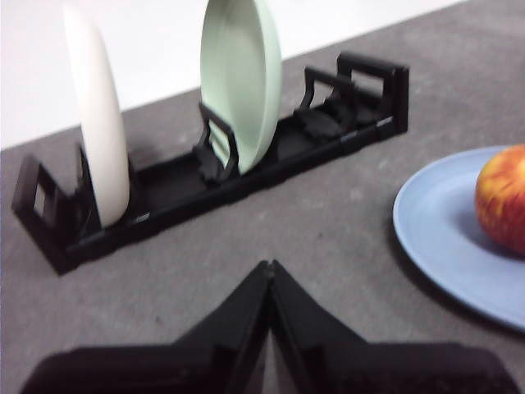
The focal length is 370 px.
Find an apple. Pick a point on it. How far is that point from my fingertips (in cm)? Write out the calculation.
Where the fingertips would meet: pixel (271, 287), depth ≈ 12.3 cm
Apple: pixel (500, 185), depth ≈ 24.7 cm
Forward = object depth − fingertip depth = 24.7 − 12.3 = 12.4 cm
Right of the fingertips ≈ 15.2 cm
Down from the fingertips ≈ -3.8 cm
Distance = √(forward² + right² + down²) = √(12.4² + 15.2² + (-3.8)²) = 20.0 cm
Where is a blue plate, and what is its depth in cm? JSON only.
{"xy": [440, 233], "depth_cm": 29.1}
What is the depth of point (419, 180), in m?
0.326
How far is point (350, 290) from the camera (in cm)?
27.0
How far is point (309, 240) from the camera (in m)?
0.320
